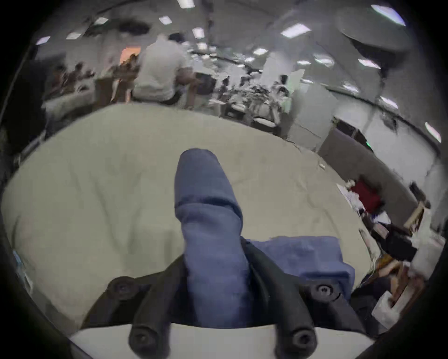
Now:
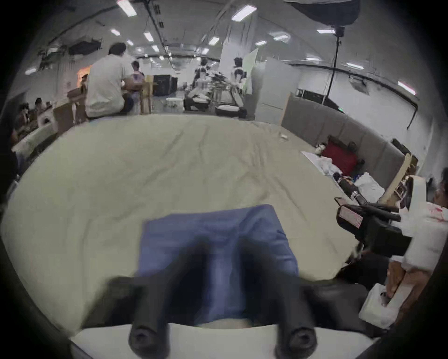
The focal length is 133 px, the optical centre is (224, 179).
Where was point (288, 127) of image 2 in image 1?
[323, 156]
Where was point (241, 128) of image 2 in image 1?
[289, 150]
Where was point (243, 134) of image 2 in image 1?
[292, 157]
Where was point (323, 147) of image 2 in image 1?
[354, 183]
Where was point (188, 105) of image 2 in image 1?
[226, 110]
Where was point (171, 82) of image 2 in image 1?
[210, 82]
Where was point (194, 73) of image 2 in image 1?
[240, 81]
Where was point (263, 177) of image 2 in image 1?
[315, 203]
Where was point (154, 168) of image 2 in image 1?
[233, 175]
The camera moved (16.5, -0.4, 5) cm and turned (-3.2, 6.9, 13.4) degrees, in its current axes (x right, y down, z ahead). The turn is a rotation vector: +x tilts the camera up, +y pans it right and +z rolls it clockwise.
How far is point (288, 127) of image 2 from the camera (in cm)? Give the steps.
Match in image 1: (323, 156)
Lens distortion: too large to triangulate
Estimated depth ≈ 112.1 cm
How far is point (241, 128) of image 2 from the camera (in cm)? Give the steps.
Match in image 1: (289, 150)
Lens distortion: too large to triangulate
Estimated depth ≈ 78.4 cm
